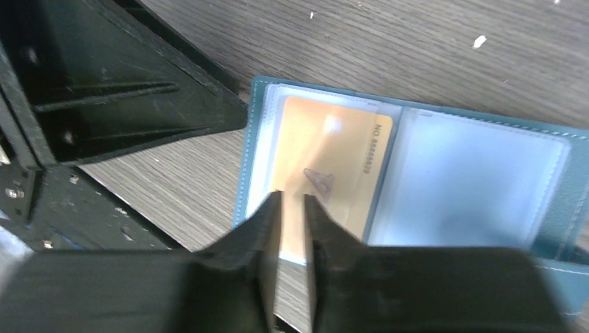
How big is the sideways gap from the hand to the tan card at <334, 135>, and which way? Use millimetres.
23 millimetres right to line up with the tan card at <334, 135>.
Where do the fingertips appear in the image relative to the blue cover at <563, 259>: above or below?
The fingertips appear above the blue cover at <563, 259> in the image.
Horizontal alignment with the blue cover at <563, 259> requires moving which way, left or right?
The blue cover at <563, 259>? right.
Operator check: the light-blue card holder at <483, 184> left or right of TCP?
I'd say right.
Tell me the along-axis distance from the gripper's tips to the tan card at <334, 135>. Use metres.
0.030 metres forward.
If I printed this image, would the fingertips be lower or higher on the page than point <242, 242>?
The fingertips are higher in the image.
